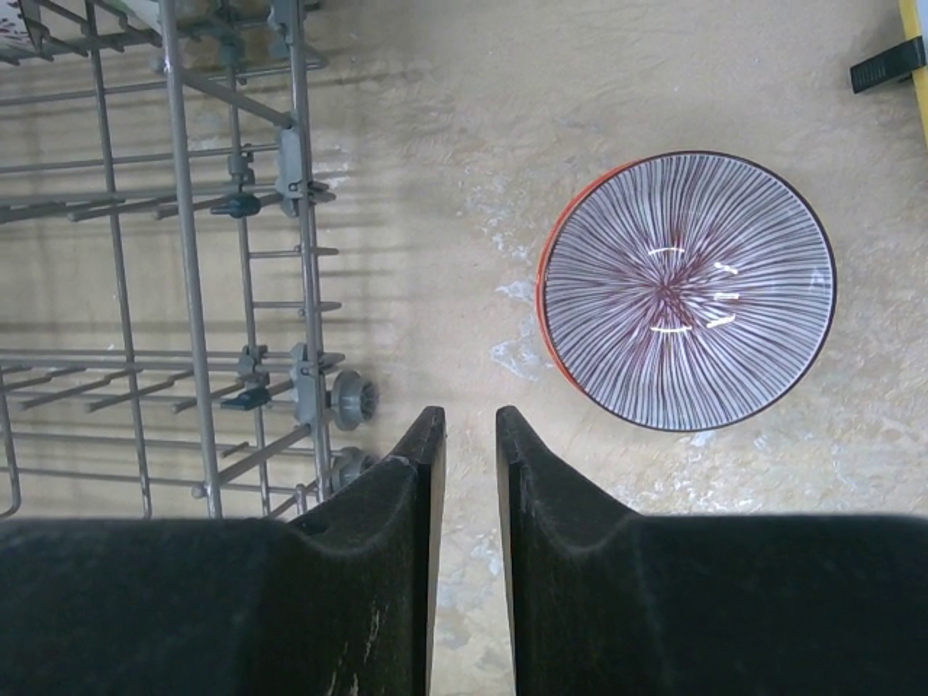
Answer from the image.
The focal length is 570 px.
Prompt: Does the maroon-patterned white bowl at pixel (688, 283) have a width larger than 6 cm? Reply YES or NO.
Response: YES.

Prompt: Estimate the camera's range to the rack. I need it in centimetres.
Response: The rack sits about 27.7 cm away.

